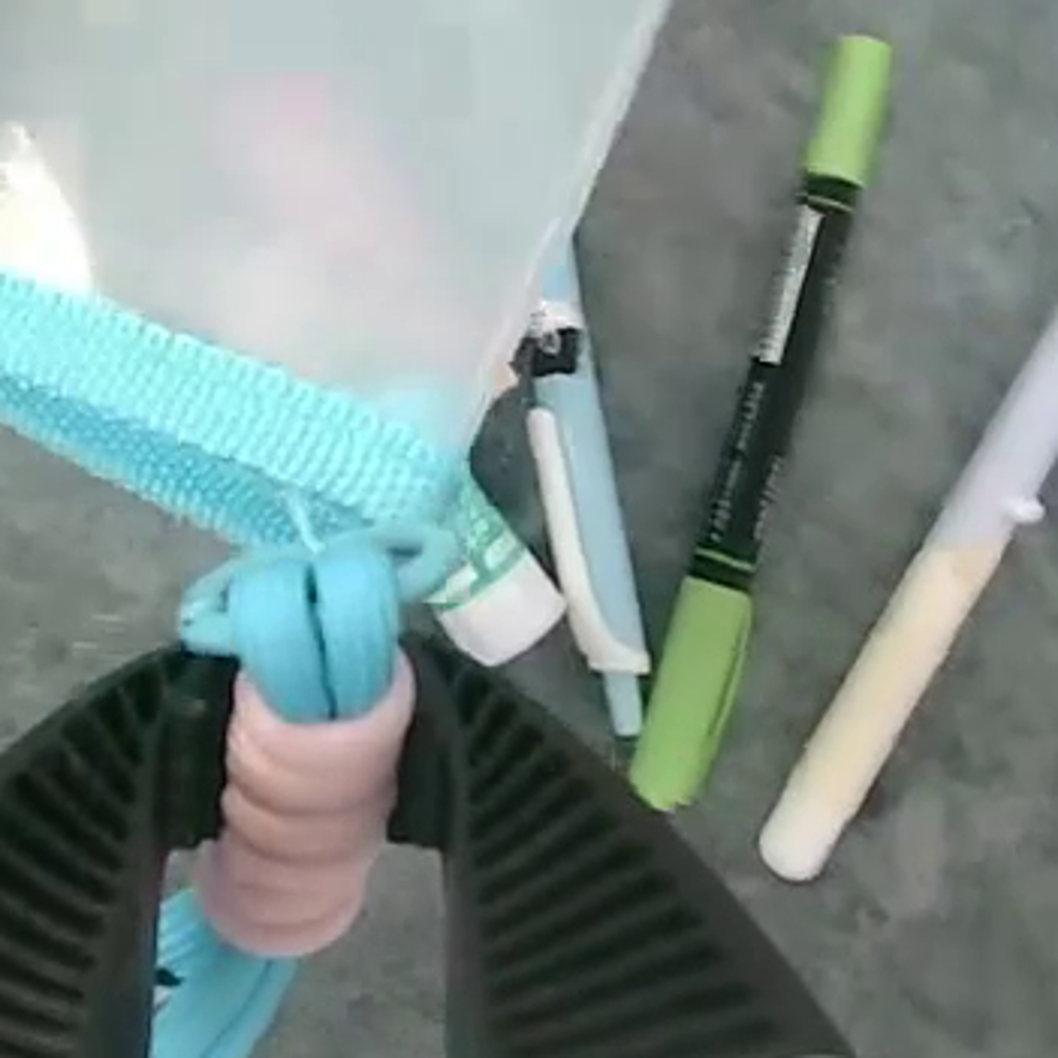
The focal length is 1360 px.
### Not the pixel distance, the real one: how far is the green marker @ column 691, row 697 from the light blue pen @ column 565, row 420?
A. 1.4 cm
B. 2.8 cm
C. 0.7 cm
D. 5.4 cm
D

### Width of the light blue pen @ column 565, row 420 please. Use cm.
1.3 cm

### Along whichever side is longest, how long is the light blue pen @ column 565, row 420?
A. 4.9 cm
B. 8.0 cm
B

